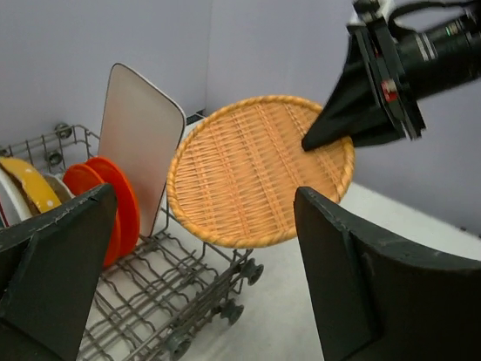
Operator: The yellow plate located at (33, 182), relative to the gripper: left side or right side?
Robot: Easy: left.
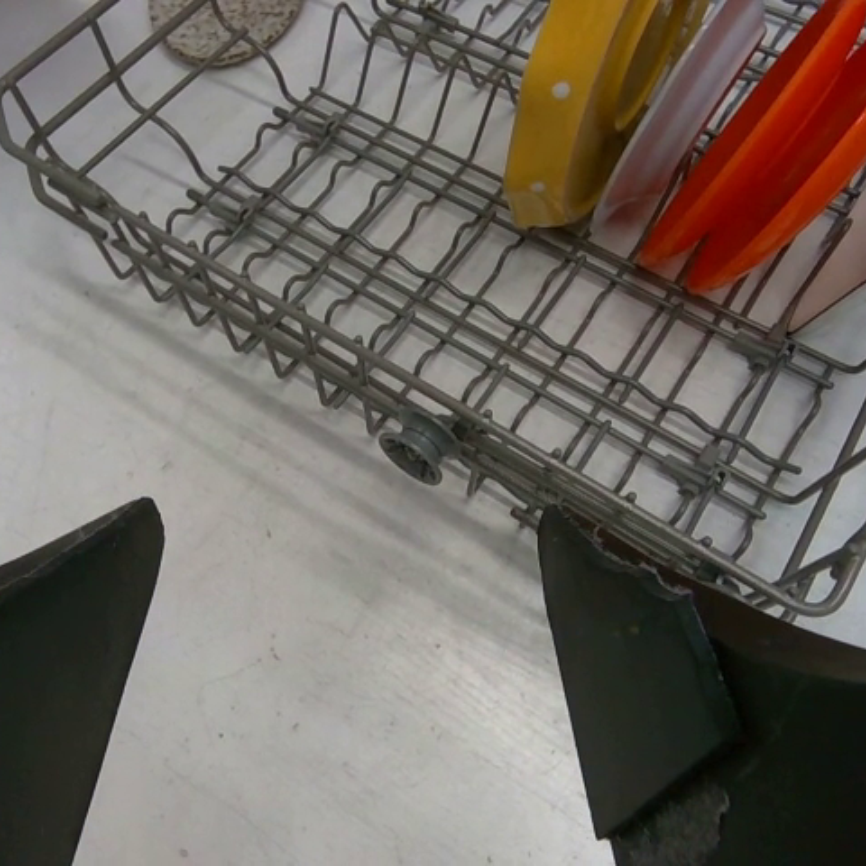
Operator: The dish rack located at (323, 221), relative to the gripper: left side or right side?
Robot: Easy: left.
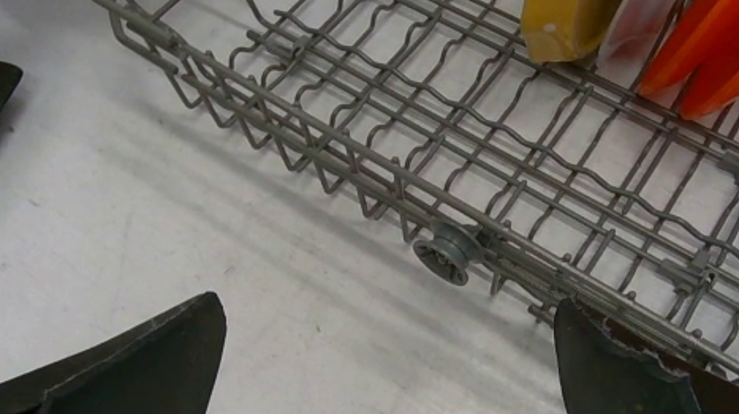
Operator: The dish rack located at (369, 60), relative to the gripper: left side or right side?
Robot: Easy: left.
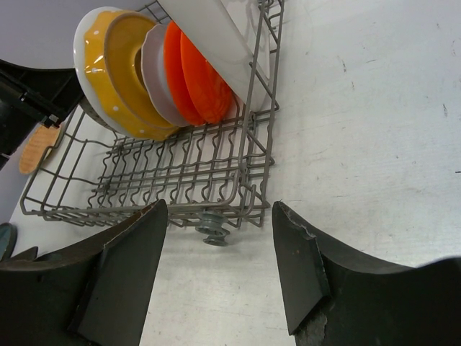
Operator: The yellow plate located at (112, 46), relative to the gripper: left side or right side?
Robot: Easy: left.
